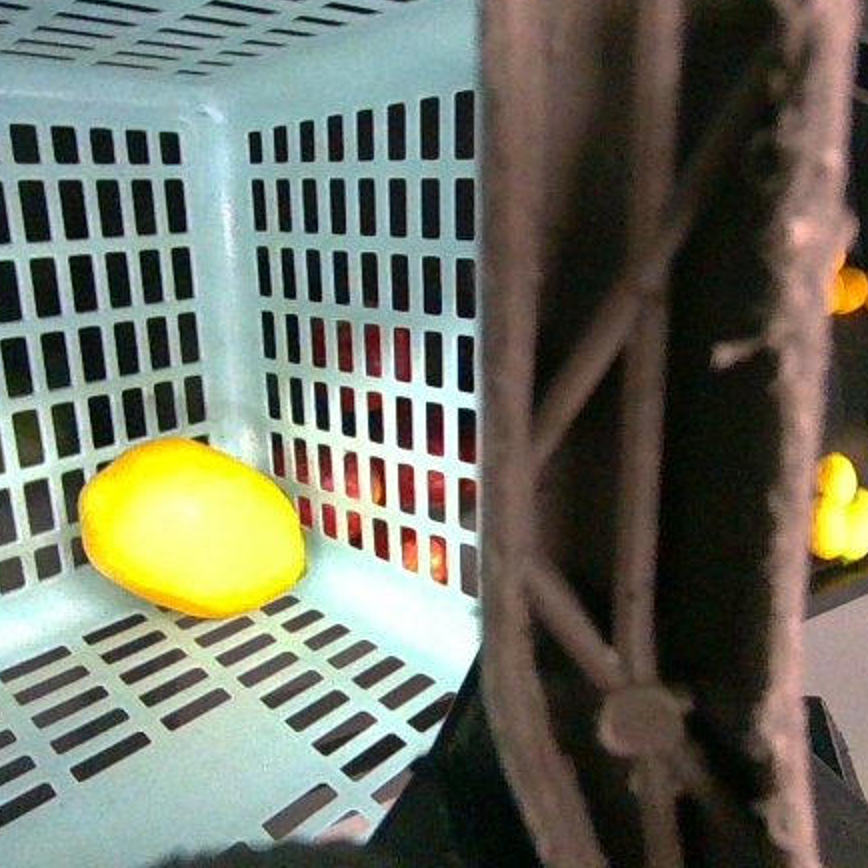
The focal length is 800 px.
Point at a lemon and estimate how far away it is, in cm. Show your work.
Position in the image: (193, 527)
Edge pixels: (92, 477), (294, 583)
Apparent span = √((294 - 92)² + (583 - 477)²) = 228 px
True span ≈ 8.4 cm
Depth = focal length · true span / apparent span = 800 · 8.4 / 228 = 29.5 cm
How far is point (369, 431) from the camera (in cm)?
30.3
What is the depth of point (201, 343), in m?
0.32
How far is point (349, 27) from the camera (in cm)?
24.4
